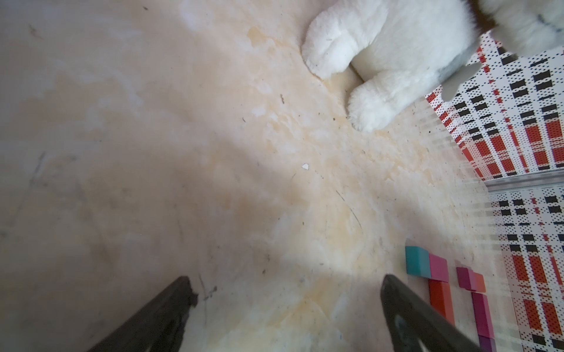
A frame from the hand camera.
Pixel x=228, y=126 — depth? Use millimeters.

approximately 134 mm

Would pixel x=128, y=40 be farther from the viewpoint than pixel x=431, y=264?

no

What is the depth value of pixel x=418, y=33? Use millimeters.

approximately 165 mm

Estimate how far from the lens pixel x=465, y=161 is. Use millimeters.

approximately 560 mm

